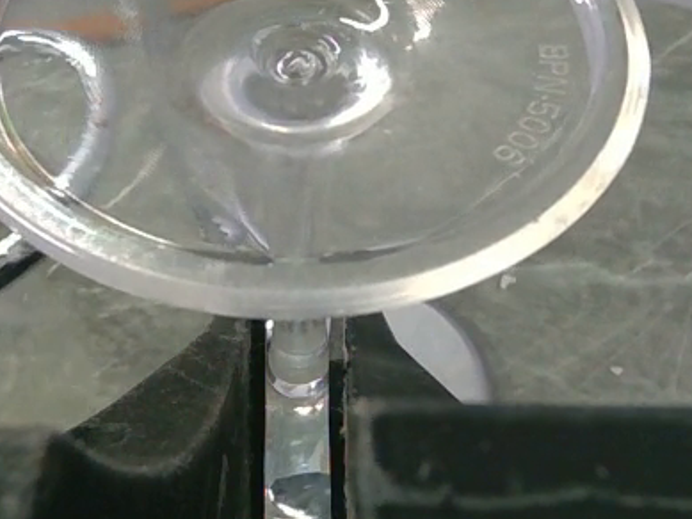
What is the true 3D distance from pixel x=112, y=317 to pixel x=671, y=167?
About 13.8 inches

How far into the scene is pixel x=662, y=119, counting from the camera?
About 18.8 inches

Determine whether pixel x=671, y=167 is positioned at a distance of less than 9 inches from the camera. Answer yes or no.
No

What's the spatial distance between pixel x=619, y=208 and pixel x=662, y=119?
About 3.0 inches

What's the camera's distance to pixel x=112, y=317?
About 18.8 inches

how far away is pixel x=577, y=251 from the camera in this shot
About 17.3 inches

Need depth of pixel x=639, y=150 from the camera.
About 18.5 inches

